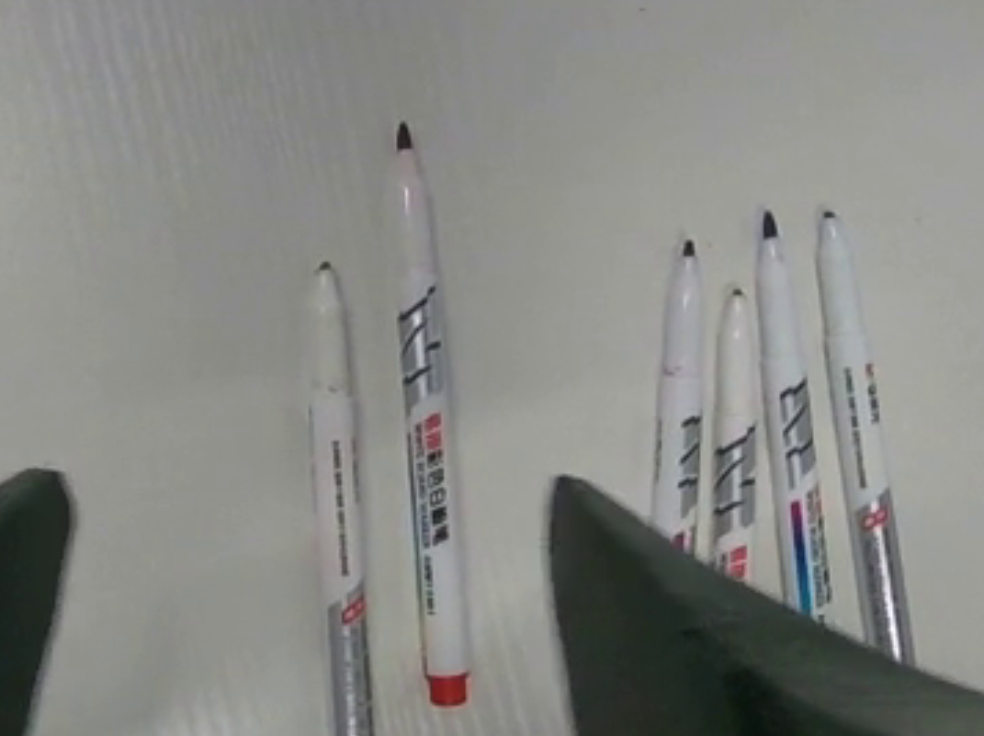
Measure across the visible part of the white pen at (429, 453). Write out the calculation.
Actual size: about 13.5 cm
Edge pixels: (403, 125), (450, 704)
Apparent size = sqrt((450 - 403)^2 + (704 - 125)^2) = 581 px
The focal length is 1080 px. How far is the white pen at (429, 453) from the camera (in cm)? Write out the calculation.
Depth = focal length * actual size / apparent size = 1080 * 13.5 / 581 = 25.1 cm
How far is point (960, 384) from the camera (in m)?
0.280
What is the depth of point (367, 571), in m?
0.251
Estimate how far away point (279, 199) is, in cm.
24.7
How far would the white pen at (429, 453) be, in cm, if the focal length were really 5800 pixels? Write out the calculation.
Depth = focal length * actual size / apparent size = 5800 * 13.5 / 581 = 134.8 cm
